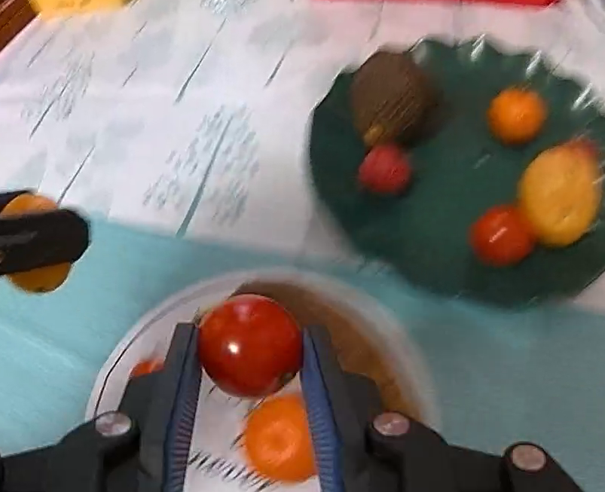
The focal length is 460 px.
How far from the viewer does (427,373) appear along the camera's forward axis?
0.800ft

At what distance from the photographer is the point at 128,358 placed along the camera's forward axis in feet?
0.886

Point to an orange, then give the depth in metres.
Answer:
(282, 437), 0.202 metres

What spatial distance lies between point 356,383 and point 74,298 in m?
0.264

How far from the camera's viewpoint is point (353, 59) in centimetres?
39.1

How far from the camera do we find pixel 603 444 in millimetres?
203

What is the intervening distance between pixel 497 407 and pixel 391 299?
0.298 feet

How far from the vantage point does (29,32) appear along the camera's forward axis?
557 mm

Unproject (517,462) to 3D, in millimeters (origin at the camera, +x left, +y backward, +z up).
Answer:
(-40, -71, -40)

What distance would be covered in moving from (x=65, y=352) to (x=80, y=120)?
0.804 feet

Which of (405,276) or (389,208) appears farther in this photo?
(389,208)

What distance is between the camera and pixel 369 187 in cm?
29.3

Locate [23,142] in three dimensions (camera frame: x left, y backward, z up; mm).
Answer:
(287, -404, 105)

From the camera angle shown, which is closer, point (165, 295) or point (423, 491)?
point (423, 491)

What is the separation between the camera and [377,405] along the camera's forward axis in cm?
9.3

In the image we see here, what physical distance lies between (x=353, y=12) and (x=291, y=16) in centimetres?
6.6

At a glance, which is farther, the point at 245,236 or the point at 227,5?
the point at 227,5

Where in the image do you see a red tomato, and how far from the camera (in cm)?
[250, 352], 11.3 cm

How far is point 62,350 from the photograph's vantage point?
27.7cm
